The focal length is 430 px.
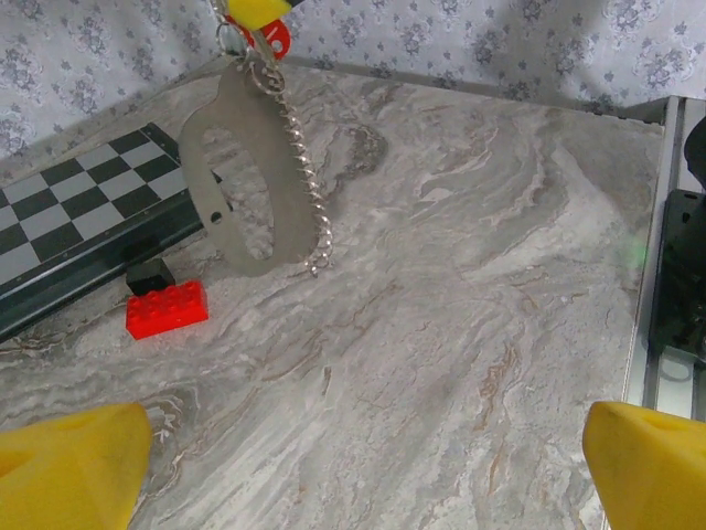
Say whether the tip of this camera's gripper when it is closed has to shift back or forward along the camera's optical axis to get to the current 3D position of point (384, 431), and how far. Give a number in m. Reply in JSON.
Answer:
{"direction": "forward", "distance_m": 0.206}

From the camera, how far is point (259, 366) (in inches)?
13.41

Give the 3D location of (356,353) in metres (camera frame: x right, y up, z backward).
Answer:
(-0.001, -0.069, -0.341)

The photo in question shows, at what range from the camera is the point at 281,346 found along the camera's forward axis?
1.155 ft

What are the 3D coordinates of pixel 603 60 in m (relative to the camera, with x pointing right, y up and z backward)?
(0.328, 0.275, -0.572)

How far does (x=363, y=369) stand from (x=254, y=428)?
9.0 centimetres

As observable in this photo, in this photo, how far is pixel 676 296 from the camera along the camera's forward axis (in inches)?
13.55

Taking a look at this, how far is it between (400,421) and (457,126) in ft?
1.282

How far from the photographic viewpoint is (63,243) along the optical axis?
1.304 ft

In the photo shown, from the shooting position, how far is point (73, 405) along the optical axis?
33.0cm

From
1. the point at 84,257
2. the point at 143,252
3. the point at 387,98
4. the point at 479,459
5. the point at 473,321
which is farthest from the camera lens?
the point at 387,98

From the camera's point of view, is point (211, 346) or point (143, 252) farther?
point (143, 252)

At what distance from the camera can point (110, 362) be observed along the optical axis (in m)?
0.354

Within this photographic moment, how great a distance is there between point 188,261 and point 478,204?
0.980 feet

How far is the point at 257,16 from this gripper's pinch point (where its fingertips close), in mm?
201

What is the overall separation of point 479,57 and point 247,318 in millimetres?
532

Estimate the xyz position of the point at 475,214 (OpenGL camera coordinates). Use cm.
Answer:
(11.9, 5.2, -43.8)

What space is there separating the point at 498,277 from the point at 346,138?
280 mm

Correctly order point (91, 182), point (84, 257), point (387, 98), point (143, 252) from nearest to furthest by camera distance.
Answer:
point (84, 257) → point (143, 252) → point (91, 182) → point (387, 98)

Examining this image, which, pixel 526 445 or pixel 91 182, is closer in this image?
pixel 526 445

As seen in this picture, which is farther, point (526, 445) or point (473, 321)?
point (473, 321)

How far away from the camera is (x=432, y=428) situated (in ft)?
0.973

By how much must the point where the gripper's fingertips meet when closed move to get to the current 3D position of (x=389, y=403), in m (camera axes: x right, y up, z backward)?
(0.021, -0.064, -0.218)

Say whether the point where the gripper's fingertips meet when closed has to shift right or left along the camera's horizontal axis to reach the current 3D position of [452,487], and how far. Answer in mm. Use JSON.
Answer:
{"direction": "right", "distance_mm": 58}

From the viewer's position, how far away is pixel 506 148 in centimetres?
51.0

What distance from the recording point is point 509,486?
0.268m

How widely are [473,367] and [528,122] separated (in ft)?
1.191
